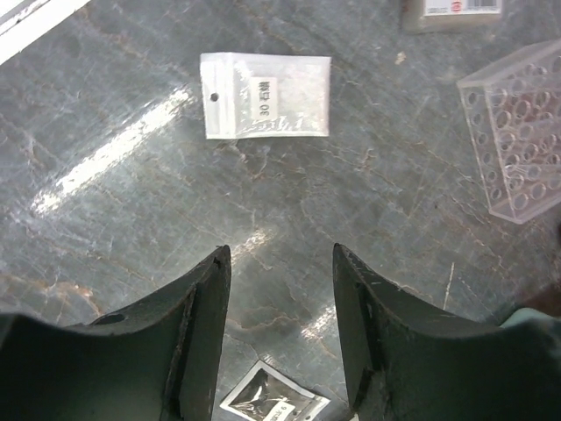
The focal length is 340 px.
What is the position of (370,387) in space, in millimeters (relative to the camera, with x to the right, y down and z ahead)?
(21, 44, 85)

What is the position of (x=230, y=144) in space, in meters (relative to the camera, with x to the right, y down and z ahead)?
(-0.042, -0.051, 0.261)

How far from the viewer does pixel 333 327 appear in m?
0.33

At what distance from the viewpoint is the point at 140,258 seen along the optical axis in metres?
0.27

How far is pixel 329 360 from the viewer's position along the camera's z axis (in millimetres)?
338

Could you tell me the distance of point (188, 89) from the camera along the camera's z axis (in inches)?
9.64

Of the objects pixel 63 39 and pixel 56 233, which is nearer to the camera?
pixel 63 39

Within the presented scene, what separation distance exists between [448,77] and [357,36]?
0.09 metres

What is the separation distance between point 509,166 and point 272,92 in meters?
0.21

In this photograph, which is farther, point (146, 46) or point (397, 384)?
point (146, 46)

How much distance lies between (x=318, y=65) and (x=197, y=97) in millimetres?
94

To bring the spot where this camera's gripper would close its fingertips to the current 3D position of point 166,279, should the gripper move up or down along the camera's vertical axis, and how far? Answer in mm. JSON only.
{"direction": "down", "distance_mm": 36}

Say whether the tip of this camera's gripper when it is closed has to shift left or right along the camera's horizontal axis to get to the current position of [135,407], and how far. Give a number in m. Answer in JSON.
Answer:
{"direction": "left", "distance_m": 0.024}

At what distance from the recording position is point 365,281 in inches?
4.02

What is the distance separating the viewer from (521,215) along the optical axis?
0.974 feet

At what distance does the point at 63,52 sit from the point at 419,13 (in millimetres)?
244

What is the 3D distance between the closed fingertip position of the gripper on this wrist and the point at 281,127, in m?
0.14

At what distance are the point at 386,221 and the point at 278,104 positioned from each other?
14.1cm

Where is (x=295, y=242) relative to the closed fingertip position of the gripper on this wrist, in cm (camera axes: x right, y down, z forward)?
(1.1, 0.7, 14.7)

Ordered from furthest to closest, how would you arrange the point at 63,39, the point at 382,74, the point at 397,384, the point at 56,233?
the point at 382,74
the point at 56,233
the point at 63,39
the point at 397,384

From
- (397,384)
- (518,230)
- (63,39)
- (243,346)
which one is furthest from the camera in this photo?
(518,230)

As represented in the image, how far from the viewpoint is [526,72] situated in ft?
0.86

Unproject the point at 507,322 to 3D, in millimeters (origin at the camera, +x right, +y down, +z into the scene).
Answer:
(242, 121, 370)

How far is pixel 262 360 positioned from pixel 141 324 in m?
0.28

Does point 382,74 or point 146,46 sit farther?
point 382,74

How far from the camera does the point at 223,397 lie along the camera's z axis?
0.32 m

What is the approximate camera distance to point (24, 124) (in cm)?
22.8
